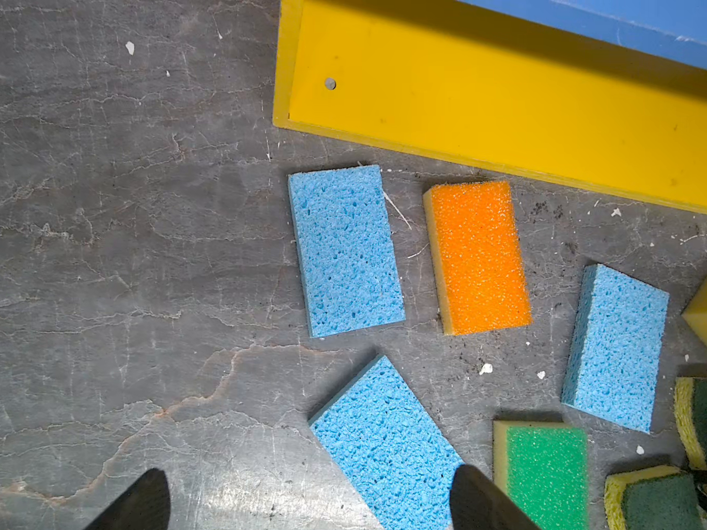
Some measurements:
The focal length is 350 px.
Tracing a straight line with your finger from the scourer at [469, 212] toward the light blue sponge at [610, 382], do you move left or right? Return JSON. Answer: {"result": "right"}
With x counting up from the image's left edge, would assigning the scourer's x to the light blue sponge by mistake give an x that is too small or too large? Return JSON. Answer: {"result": "too small"}
